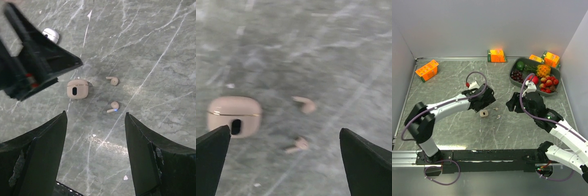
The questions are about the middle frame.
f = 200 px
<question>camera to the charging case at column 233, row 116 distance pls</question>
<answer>19.4 centimetres</answer>
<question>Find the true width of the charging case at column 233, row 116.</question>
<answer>5.5 centimetres</answer>
